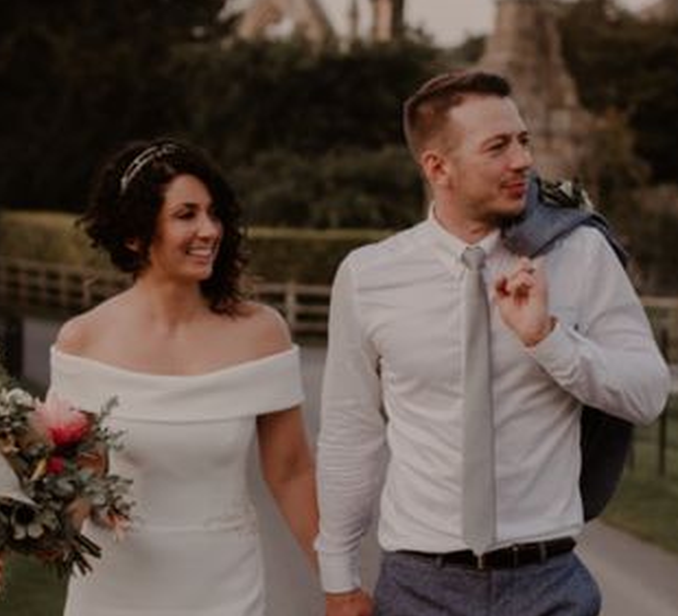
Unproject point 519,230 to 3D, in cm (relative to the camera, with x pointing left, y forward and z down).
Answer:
(-42, 449, -18)

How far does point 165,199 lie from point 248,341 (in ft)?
1.46

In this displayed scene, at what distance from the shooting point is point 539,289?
4224mm

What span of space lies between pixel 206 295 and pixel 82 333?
38cm

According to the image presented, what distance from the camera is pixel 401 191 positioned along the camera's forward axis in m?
44.2

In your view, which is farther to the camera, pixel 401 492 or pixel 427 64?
pixel 427 64

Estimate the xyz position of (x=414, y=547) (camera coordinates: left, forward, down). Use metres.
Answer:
(-0.17, 4.45, 0.54)

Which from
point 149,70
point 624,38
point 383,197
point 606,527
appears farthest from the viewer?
point 624,38

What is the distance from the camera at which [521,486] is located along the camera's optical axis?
4405mm

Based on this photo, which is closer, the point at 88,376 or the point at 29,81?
the point at 88,376

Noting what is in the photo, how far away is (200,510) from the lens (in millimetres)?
5042

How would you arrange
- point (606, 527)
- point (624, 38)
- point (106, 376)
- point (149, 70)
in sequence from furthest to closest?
point (624, 38) > point (149, 70) > point (606, 527) > point (106, 376)

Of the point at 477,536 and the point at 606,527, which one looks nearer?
the point at 477,536

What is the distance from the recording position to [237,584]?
5.00 m

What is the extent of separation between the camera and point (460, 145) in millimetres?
4475

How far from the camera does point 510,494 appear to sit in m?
4.38

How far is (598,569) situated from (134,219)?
824cm

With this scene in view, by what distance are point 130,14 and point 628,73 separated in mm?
21663

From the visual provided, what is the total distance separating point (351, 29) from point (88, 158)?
1480 centimetres

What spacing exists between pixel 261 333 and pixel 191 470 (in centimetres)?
44

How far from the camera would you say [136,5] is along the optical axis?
56.7m

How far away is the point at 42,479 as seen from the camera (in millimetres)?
4738

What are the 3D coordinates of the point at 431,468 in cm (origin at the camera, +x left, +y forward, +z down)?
(-21, 443, 36)
